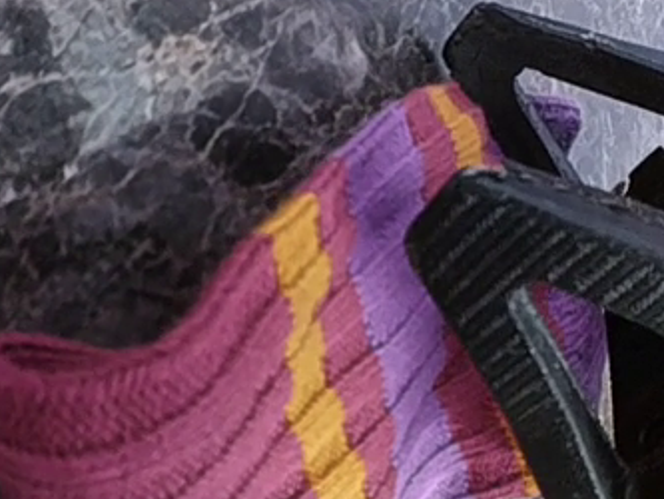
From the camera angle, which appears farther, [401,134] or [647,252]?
[401,134]

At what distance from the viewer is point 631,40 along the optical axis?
0.26 m

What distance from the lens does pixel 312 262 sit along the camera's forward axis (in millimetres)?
90

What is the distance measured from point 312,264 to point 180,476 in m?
0.03

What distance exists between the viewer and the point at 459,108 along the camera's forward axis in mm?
123

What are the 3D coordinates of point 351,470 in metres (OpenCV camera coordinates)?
(0.004, 0.034, 0.102)

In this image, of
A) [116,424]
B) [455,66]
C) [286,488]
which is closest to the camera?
[116,424]

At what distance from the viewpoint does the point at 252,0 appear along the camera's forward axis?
0.319 feet

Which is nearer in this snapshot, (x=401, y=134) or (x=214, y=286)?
(x=214, y=286)

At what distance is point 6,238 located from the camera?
71 millimetres

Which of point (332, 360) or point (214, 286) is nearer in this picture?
point (214, 286)

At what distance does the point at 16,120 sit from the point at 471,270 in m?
0.06

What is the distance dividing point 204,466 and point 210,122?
0.05 metres

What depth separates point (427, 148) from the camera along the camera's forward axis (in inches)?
4.45

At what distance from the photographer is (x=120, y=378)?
0.07 meters

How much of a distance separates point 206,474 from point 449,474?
68mm

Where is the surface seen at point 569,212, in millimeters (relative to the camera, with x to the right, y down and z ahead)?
(28, -4, 78)

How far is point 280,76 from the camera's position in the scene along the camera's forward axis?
103mm

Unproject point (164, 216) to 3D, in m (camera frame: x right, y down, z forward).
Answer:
(-0.022, -0.004, 0.088)

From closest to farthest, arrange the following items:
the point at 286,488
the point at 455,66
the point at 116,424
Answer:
the point at 116,424 → the point at 286,488 → the point at 455,66

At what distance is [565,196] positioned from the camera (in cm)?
8.0

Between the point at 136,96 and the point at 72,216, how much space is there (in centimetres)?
1.8
